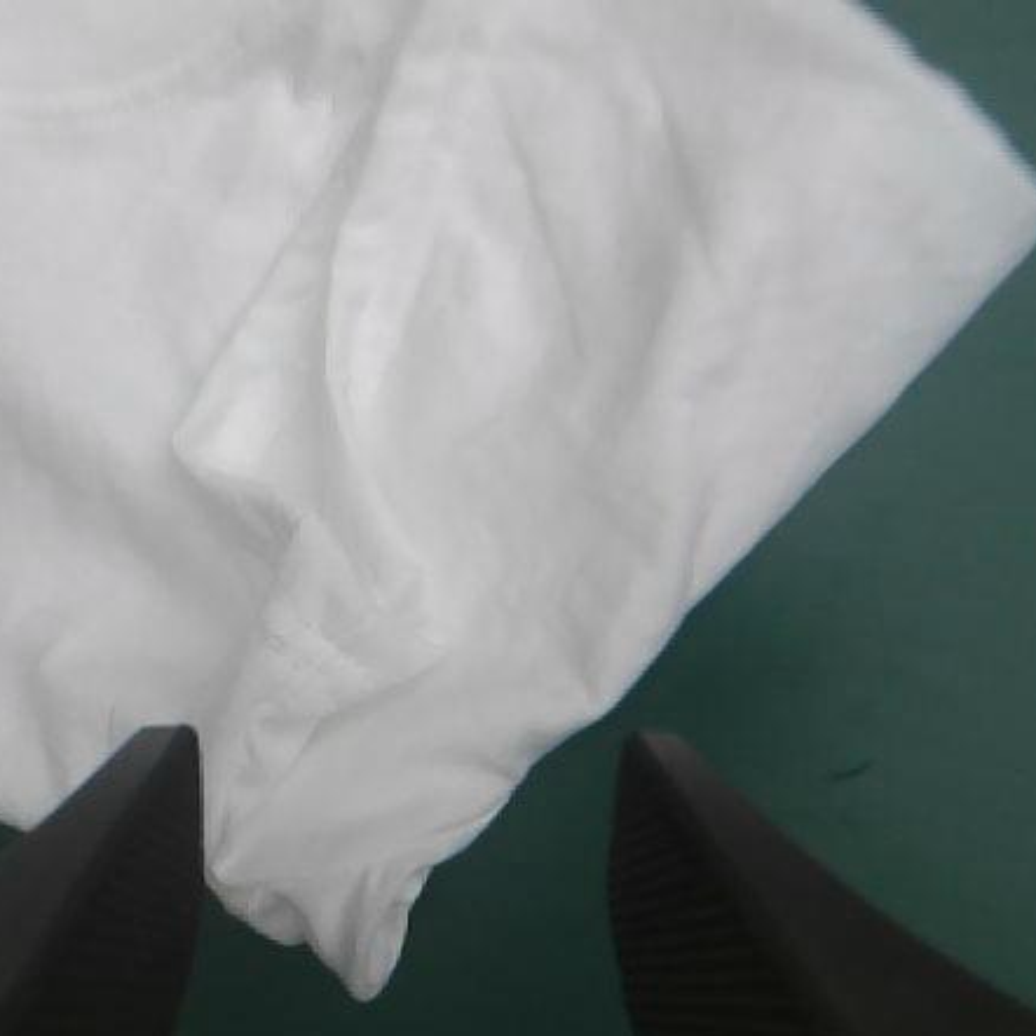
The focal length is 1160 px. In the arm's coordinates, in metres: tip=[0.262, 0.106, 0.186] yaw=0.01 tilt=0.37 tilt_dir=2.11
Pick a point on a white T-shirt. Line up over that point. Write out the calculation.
White T-shirt: pixel (305, 380)
Where the gripper would land: (504, 646)
Error right in the image: about -0.040 m
Error up in the image: about 0.052 m
Image right, in the arm's axes = (cos(yaw), sin(yaw)) = (cos(0.01), sin(0.01)) = (1.000, 0.010)
Image up, in the arm's axes = (-sin(yaw), cos(yaw)) = (-0.010, 1.000)
Move = error right * image right + error up * image up = -0.040 * (1.000, 0.010) + 0.052 * (-0.010, 1.000) = (-0.041, 0.052) m
New position = tip + move = (0.262, 0.106) + (-0.041, 0.052) = (0.221, 0.158) m
Distance to move = sqrt((-0.041)^2 + 0.052^2) = 0.066 m
Lined up before moving (within 0.02 m)? 0.066 >= 0.02, so no
